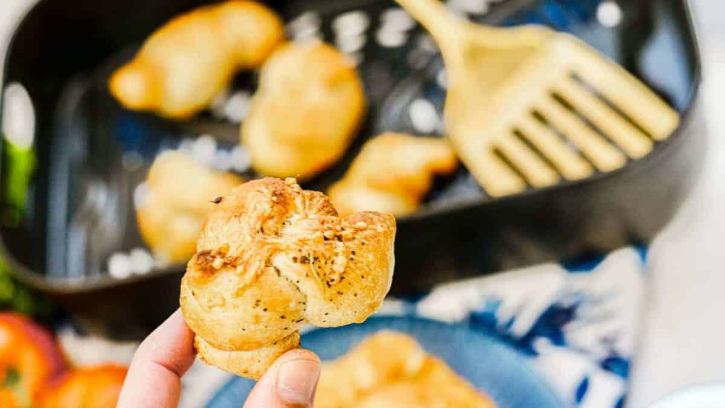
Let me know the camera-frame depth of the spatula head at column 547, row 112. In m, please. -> It's 0.484 metres away.
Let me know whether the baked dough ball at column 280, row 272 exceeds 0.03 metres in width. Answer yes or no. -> Yes
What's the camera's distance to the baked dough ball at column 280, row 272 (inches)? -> It's roughly 12.7 inches from the lens.
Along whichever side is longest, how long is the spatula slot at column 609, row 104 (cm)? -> Maybe 4.6 centimetres.
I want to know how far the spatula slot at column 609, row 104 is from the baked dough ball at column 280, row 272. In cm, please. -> Roughly 21.5 centimetres.
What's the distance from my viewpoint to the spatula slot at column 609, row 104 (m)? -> Around 0.485 metres.
